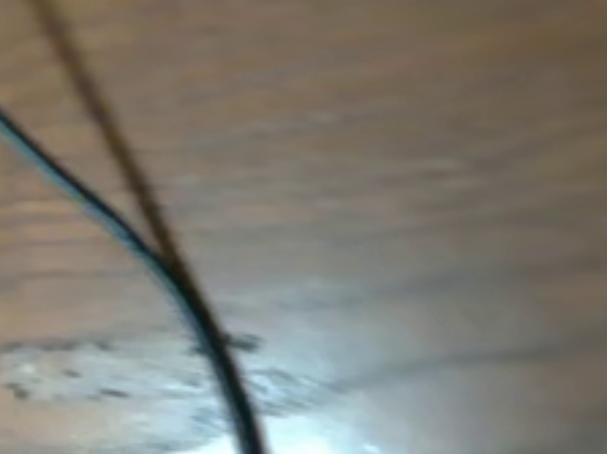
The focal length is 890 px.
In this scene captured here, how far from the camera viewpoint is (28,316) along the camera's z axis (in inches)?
8.90

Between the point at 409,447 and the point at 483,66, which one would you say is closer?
the point at 483,66

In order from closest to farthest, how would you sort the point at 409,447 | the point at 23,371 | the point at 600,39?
the point at 600,39, the point at 409,447, the point at 23,371

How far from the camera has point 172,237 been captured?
21.1 centimetres

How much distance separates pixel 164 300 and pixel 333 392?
0.046m

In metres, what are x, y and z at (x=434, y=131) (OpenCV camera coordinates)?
(0.027, -0.020, 0.192)

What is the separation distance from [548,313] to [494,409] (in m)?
0.025

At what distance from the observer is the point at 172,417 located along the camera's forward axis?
22.2cm

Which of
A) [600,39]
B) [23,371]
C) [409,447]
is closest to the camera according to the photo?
[600,39]

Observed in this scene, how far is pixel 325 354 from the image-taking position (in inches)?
8.18

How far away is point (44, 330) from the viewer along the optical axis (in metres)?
0.226

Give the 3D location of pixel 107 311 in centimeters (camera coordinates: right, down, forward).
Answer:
(-5.0, 2.1, 22.0)

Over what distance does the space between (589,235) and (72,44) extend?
12.3 centimetres

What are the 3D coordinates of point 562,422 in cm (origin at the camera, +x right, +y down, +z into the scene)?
(5.4, 4.2, 19.8)

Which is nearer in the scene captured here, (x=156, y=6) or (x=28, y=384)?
(x=156, y=6)

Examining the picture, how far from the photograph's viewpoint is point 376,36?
0.625 feet

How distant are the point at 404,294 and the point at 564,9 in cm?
6.8

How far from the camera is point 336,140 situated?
0.197 metres

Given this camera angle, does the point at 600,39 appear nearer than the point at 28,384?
Yes

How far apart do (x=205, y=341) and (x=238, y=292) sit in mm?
15

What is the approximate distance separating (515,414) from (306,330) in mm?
49

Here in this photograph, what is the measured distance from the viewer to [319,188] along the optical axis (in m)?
0.200

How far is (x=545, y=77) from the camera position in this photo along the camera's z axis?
0.184 m
